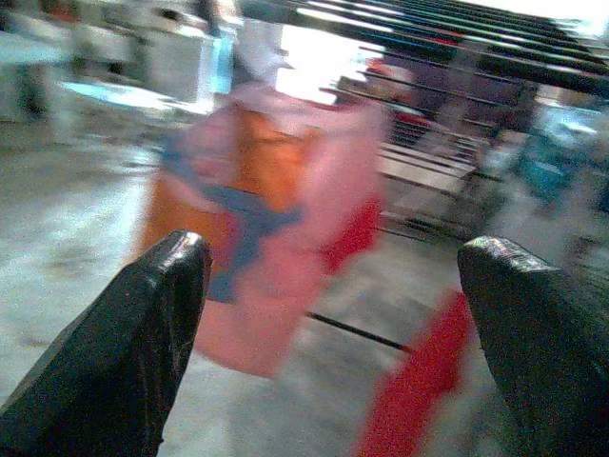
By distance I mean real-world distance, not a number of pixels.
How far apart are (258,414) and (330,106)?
0.712m

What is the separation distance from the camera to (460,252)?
0.105 meters

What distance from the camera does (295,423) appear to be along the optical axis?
2.941ft

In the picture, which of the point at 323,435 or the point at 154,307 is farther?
the point at 323,435

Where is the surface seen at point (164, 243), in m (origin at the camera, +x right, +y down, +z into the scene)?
(-0.032, 0.004, 0.089)

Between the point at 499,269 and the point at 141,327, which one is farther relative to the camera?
the point at 499,269

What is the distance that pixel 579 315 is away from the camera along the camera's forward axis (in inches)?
2.53

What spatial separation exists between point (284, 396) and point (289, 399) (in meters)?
0.016

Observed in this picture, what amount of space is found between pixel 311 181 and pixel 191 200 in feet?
0.628

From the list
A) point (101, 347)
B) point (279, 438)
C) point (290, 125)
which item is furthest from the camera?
point (279, 438)

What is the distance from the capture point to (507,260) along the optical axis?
0.273ft

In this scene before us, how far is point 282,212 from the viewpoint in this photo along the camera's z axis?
616mm

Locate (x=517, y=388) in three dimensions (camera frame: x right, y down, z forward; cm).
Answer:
(4.3, 3.4, 7.9)

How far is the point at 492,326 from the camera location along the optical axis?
88mm

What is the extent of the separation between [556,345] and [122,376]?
7.1 centimetres

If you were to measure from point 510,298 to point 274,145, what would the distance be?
514mm

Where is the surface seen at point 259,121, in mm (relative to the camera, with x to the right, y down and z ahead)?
(-65, -146, 551)

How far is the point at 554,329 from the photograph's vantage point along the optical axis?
66 millimetres

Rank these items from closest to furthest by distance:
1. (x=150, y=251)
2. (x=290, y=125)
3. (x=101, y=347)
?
(x=101, y=347), (x=150, y=251), (x=290, y=125)

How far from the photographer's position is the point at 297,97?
58.0cm

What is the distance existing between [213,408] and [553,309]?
96.1cm

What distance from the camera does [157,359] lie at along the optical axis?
0.069 metres

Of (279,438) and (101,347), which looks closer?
(101,347)
